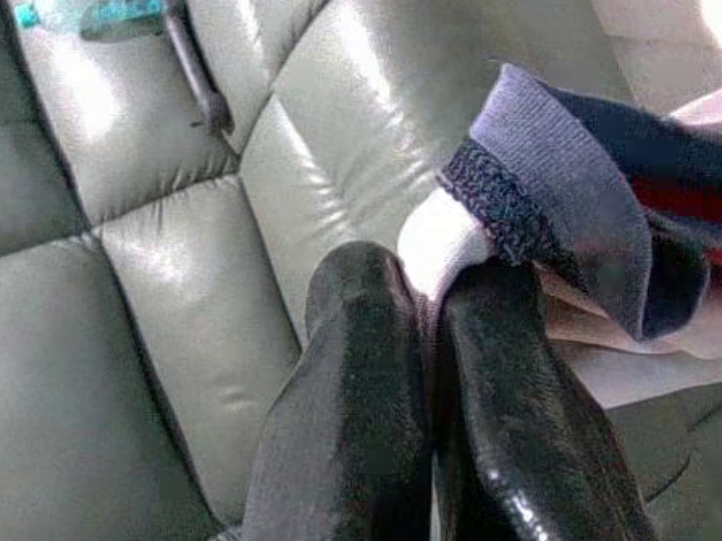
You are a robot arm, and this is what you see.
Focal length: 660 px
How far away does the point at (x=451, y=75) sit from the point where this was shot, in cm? About 58.6 cm
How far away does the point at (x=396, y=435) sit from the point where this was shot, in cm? About 6.1 cm
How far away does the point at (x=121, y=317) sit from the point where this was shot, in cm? About 101.0 cm
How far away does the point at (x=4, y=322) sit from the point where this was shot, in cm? About 95.3 cm
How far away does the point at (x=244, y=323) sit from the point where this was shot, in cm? About 95.5 cm
